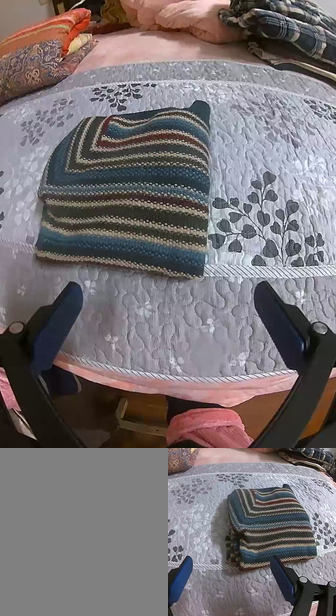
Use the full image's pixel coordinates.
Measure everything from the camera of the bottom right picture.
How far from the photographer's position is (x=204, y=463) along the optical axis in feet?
2.05

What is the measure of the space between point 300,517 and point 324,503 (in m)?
0.31

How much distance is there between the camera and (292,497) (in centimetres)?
36.5

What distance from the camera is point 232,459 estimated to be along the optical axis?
67.5 cm

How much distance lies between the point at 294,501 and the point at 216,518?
273 mm

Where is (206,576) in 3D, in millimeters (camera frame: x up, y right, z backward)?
(-118, -116, -268)

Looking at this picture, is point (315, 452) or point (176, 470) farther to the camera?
point (315, 452)

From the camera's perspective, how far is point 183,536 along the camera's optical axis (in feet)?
1.04

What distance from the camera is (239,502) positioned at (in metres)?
0.32

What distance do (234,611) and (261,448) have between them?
3.373 feet

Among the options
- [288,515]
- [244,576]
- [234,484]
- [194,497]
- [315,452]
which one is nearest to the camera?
[244,576]

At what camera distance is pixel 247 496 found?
1.135ft

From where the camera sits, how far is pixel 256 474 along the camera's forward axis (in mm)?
573

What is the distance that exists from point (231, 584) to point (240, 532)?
0.13 m

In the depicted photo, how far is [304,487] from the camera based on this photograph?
553 millimetres

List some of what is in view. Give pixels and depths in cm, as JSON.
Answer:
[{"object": "striped knit", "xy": [270, 527], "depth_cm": 30.5}]

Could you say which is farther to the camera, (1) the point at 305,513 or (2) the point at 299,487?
(2) the point at 299,487

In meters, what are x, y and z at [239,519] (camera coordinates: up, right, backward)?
(0.031, -0.031, -0.288)
